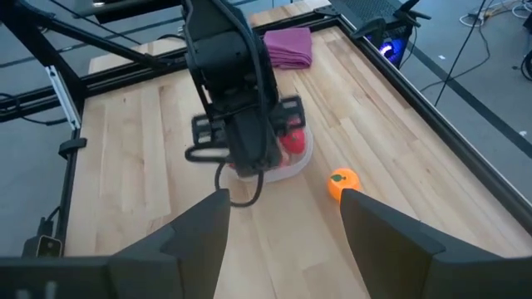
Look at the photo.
Horizontally speaking, is the orange toy fruit at pixel x=344, y=179 right of the tool tip? True or false?

true

Along the tool's pointing axis, how far past the tip is the orange toy fruit at pixel x=344, y=179?

roughly 29.9 cm

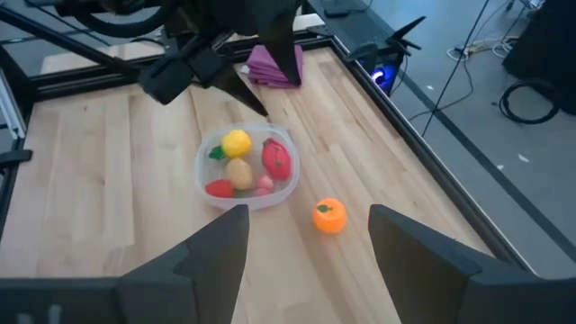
Horizontally speaking, is the orange toy fruit at pixel x=330, y=217 right of the tool tip? True or false?

true

Along the tool's pointing axis, how far past the tip is the orange toy fruit at pixel x=330, y=217?

roughly 28.9 cm

